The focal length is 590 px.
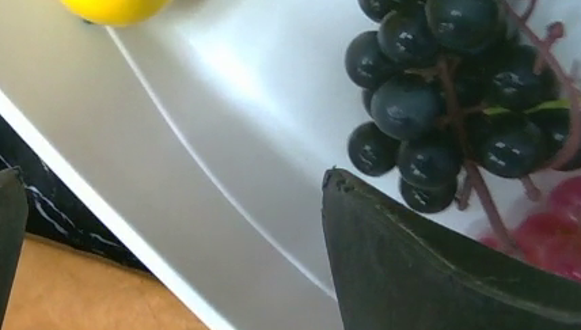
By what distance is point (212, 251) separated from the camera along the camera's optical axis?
0.662ft

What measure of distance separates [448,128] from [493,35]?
0.033m

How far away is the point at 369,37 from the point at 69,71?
108 millimetres

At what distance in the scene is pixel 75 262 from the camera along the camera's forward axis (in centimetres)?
27.6

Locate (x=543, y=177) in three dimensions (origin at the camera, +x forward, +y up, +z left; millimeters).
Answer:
(199, -3, -76)

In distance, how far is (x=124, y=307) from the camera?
10.33 inches

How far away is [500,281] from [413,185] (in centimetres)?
10.2

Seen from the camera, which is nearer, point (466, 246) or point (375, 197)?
point (466, 246)

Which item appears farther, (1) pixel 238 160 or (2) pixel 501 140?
(1) pixel 238 160

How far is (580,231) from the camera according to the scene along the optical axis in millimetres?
191

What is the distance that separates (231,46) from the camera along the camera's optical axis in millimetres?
236

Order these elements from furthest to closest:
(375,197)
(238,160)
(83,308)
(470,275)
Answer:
(83,308) > (238,160) > (375,197) > (470,275)

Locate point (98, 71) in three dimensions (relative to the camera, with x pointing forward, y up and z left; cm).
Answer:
(21.6, 3.6, 7.4)

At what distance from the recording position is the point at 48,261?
282 mm

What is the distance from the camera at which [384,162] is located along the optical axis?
0.656 ft

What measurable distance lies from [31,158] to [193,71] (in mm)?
132

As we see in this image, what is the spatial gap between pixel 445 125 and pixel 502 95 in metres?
0.017

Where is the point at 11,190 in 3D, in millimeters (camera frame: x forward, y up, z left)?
(127, -6, 64)

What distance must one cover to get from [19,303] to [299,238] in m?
0.159

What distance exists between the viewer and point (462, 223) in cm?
20.9

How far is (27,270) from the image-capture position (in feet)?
0.932

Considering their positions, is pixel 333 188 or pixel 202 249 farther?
pixel 202 249

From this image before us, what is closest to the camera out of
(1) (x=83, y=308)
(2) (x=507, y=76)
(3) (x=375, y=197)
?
(3) (x=375, y=197)
